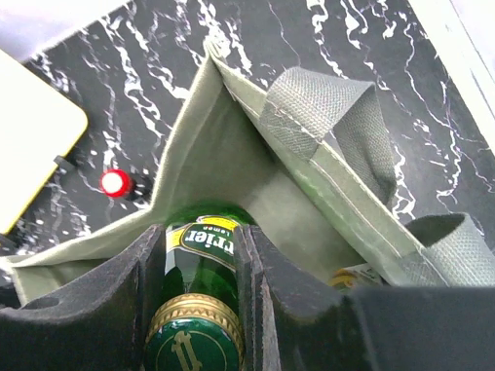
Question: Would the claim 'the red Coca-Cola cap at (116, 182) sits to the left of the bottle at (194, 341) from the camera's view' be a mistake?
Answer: no

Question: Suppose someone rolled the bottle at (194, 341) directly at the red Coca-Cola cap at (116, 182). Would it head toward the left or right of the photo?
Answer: left

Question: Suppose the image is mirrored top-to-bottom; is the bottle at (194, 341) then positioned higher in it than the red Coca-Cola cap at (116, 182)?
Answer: yes

